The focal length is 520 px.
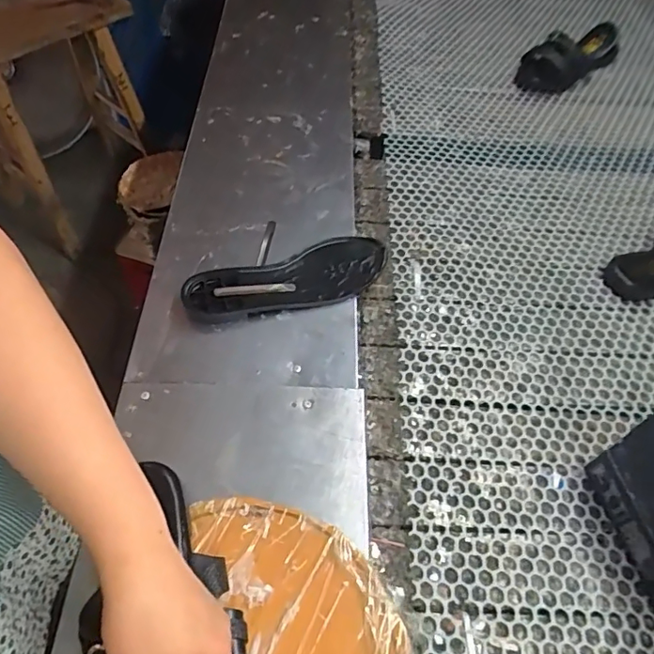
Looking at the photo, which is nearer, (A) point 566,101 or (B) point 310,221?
(B) point 310,221

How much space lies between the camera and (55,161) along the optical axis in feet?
6.399

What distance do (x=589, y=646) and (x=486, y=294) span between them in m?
0.372

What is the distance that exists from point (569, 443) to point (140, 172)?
1.131 metres

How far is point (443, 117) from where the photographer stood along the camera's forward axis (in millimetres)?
866

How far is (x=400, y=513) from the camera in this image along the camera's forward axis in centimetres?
48.9

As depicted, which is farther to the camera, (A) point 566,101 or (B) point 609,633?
(A) point 566,101

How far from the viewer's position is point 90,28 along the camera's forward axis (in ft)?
4.968

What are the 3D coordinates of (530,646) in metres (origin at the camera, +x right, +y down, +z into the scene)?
(0.168, 0.264, 0.434)

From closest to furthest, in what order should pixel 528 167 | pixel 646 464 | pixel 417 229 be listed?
pixel 646 464 < pixel 417 229 < pixel 528 167

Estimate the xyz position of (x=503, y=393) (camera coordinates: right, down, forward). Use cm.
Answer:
(19.2, 7.2, 57.2)

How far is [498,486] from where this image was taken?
51.0cm

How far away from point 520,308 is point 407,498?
11.20 inches

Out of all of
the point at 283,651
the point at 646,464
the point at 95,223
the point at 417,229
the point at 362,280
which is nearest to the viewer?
the point at 283,651

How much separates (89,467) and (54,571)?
0.173 m

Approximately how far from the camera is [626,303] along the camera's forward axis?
2.157 ft

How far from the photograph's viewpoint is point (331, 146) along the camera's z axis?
0.772 m

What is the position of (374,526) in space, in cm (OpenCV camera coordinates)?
(4.4, 18.4, 48.4)

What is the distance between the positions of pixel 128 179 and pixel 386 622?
3.765 ft

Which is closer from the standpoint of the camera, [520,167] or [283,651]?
[283,651]

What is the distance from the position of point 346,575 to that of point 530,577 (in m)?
0.171

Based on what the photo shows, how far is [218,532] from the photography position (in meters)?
0.443

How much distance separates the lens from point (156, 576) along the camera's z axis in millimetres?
320
